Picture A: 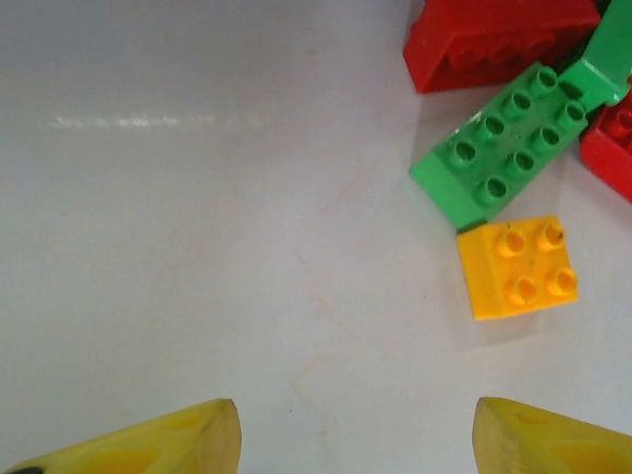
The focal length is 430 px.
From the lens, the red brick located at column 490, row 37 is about 5.7 inches away.
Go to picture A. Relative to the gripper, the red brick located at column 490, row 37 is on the right.
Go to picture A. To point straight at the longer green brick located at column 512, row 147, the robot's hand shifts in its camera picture up.
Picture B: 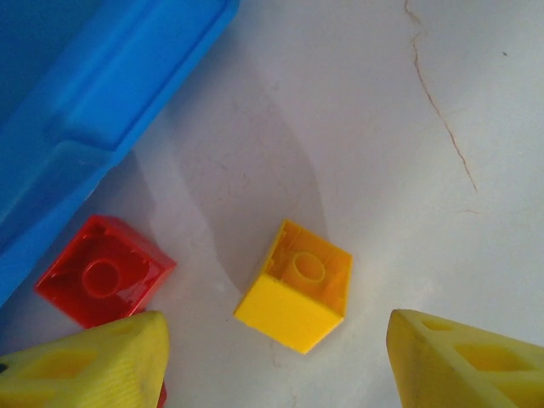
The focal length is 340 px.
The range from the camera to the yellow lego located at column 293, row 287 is 4.4 inches.
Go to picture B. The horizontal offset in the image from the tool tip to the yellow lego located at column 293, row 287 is 0.2 inches to the right.
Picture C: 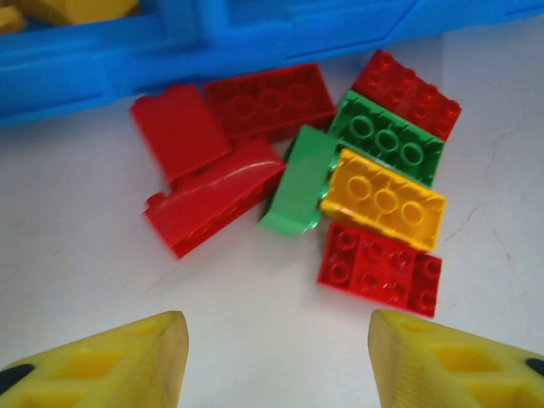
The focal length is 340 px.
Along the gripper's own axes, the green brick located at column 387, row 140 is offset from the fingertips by 2.4 inches to the right, 0.9 inches up and 4.5 inches forward.
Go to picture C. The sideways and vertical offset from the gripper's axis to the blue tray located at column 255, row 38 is 0.4 inches to the left and 2.9 inches up.
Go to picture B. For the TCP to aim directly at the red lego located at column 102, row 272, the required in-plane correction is 2.4 inches to the left and 0.0 inches up.
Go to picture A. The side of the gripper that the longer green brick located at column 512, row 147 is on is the right.
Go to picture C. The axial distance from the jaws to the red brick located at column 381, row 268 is 2.6 inches.
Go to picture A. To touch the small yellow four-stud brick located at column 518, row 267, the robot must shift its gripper 2.1 inches to the right, 0.3 inches up and 2.3 inches forward.
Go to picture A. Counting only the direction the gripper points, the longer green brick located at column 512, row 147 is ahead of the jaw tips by 3.3 inches.
